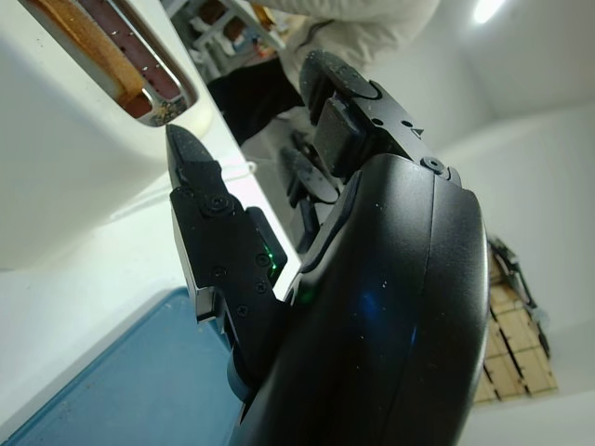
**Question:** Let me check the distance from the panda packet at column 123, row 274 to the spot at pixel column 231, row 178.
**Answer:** I can't tell, because I don't see any panda packet.

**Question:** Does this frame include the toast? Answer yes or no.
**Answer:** yes

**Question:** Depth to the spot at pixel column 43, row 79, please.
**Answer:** 10.4 centimetres

